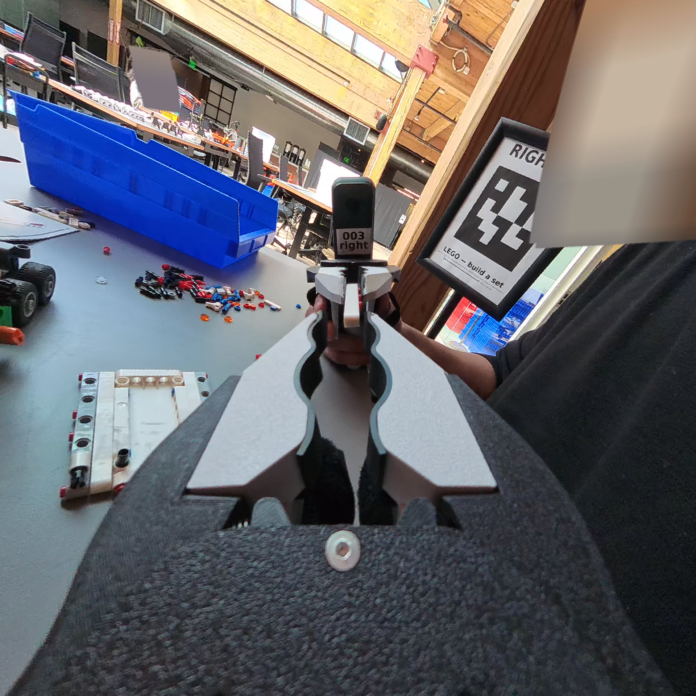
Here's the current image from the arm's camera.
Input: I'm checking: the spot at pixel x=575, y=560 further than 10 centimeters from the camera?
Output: Nope.
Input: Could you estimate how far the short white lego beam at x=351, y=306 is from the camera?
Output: 16.8 centimeters.
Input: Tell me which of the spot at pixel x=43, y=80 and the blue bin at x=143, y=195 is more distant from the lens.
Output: The spot at pixel x=43, y=80.
